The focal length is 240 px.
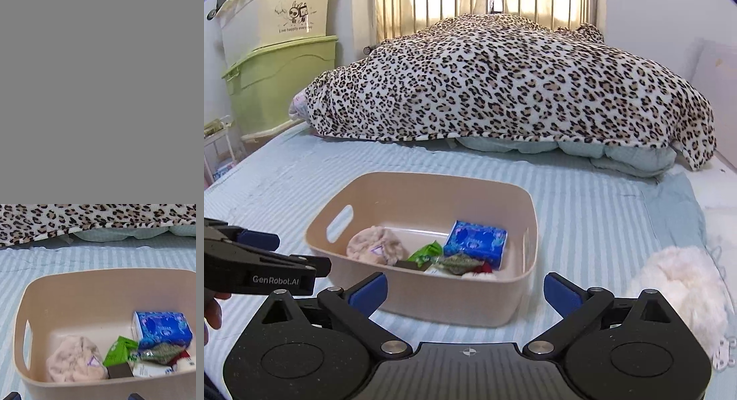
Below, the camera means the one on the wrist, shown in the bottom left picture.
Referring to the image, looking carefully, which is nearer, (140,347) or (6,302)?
(140,347)

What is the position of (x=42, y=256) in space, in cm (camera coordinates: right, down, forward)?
(-14.5, -12.4, 61.1)

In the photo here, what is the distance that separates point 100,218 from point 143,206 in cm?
12.4

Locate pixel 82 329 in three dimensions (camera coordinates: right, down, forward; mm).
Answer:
(-27, 48, 409)

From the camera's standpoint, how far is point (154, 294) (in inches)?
15.77

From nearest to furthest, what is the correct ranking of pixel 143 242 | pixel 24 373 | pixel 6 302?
1. pixel 24 373
2. pixel 6 302
3. pixel 143 242

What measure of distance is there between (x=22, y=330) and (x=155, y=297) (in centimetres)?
23.5

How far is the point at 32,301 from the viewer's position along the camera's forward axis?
339 millimetres

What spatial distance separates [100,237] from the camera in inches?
26.82

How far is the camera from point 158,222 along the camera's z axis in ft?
2.073

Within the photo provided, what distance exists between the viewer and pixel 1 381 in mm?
318

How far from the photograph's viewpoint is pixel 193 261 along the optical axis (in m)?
0.617

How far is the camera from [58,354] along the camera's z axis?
0.296m

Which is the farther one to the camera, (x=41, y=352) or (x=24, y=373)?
(x=41, y=352)

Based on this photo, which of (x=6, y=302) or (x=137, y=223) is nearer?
(x=6, y=302)

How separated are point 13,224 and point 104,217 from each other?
257mm

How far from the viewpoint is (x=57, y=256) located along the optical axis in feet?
2.001

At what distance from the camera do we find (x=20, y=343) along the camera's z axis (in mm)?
258

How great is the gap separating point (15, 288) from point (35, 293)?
0.191m

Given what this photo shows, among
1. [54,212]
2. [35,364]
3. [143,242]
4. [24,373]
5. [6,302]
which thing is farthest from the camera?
[143,242]

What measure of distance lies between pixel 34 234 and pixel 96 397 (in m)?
0.546

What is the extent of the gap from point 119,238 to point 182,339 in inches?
16.53

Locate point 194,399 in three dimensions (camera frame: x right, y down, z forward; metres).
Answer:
(0.128, 0.120, 0.266)
